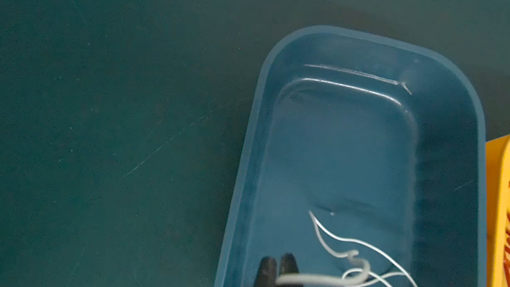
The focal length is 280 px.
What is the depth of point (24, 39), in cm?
25.0
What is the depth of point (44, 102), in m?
0.239
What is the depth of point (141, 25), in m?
0.262
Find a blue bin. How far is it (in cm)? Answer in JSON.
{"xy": [365, 142], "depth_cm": 25.0}
